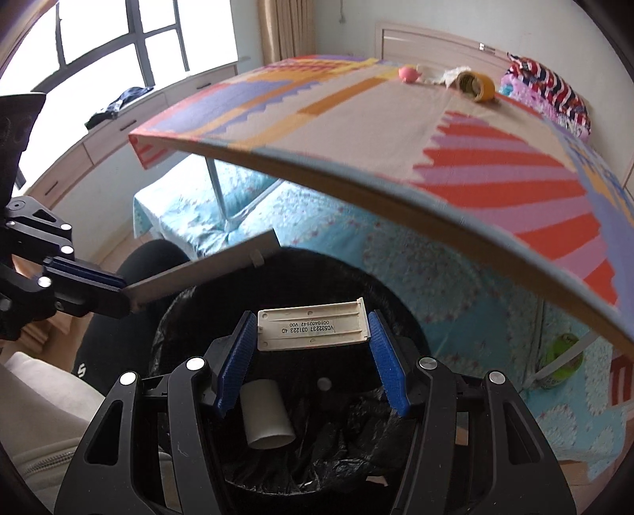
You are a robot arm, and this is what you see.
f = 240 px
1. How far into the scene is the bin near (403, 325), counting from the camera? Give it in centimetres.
18.1 centimetres
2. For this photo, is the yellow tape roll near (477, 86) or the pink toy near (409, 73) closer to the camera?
the yellow tape roll
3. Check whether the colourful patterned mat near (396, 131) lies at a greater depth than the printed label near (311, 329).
yes
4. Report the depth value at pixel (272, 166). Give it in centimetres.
14.7 centimetres
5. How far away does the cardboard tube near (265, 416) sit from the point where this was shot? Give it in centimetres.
24.5 centimetres
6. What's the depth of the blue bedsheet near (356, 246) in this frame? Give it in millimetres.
420 millimetres
